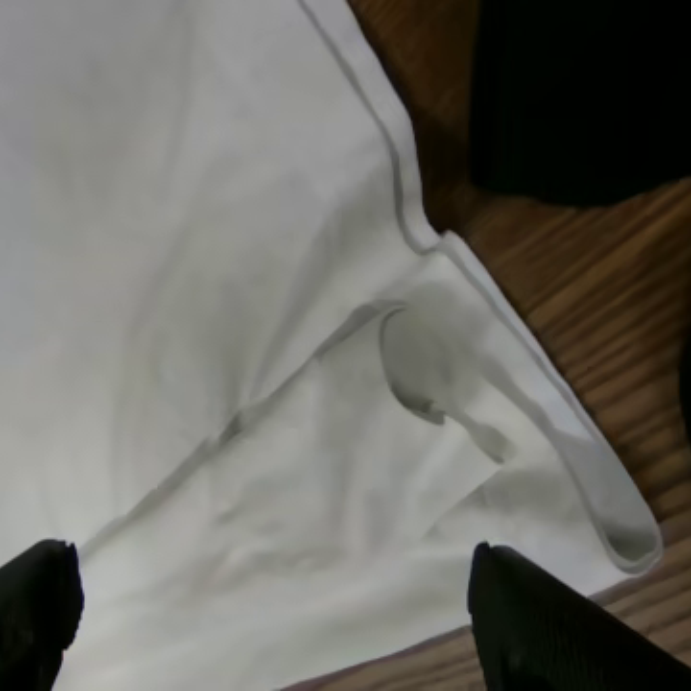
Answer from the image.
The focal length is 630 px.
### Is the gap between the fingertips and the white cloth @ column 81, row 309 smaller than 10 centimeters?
No.

